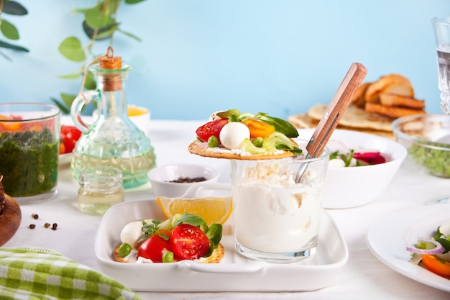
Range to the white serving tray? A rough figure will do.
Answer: 745 mm, roughly.
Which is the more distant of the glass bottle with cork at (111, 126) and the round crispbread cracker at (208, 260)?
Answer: The glass bottle with cork is the more distant one.
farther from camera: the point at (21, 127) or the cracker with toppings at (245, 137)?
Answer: The point at (21, 127).
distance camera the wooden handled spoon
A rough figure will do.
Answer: The depth is 805 mm.
